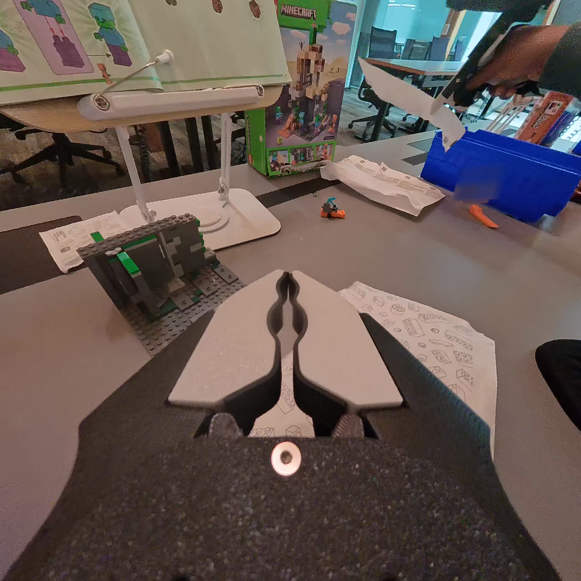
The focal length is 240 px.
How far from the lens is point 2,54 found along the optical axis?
17.7cm

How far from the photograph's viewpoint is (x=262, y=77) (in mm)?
325

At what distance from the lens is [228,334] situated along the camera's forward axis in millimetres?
84

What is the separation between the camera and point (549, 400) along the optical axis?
0.247 m

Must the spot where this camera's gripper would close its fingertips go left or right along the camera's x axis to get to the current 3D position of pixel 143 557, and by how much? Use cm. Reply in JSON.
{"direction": "left", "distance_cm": 2.1}

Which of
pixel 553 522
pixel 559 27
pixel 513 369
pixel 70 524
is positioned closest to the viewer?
pixel 70 524

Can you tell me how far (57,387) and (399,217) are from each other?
0.542 metres

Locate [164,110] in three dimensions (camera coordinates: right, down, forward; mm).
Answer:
(-133, -190, 257)

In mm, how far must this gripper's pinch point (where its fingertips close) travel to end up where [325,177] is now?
495

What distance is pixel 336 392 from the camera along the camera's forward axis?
0.217 ft

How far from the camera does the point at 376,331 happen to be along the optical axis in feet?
0.286

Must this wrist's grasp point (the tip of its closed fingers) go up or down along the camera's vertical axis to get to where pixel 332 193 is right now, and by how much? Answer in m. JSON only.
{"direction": "up", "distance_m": 0.197}

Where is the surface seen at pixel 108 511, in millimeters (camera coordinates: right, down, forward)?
(-31, 38, 41)

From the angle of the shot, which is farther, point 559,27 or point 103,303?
point 559,27

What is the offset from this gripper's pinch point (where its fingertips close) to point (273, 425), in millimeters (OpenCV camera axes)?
(-13, 125, 66)

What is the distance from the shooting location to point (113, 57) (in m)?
0.213

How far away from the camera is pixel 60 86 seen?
19.8cm

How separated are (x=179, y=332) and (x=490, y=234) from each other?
554 mm

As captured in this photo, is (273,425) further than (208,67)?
No

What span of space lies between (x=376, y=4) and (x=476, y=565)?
710.5 cm

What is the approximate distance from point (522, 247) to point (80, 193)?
2305 millimetres

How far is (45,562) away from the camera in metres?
0.039

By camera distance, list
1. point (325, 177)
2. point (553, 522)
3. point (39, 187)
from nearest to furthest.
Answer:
point (553, 522), point (325, 177), point (39, 187)

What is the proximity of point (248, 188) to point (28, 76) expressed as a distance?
0.337 metres

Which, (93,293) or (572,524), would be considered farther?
(93,293)

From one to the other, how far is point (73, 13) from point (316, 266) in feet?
1.057

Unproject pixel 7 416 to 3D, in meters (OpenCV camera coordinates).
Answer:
(-0.228, 0.101, 0.196)
